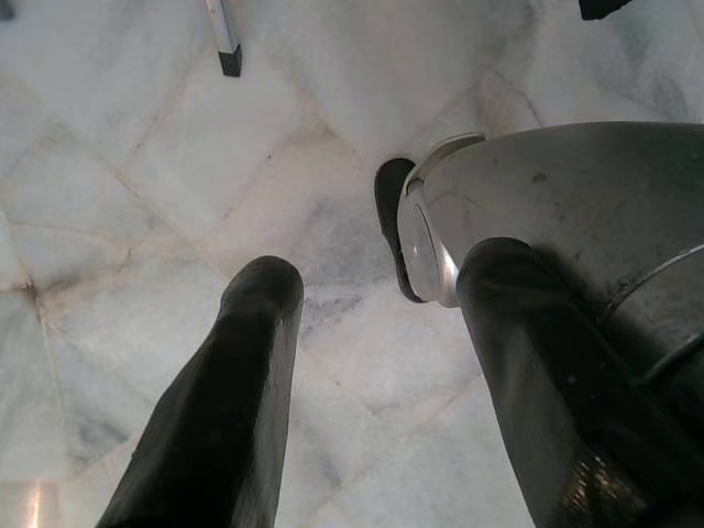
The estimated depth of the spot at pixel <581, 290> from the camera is 8.6 centimeters.
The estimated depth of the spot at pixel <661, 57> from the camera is 53.5 centimeters.
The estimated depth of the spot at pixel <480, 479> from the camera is 64.7 centimeters.
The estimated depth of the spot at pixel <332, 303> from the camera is 60.3 centimeters.
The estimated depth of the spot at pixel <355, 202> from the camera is 57.5 centimeters.
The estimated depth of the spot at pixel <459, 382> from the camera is 62.2 centimeters.
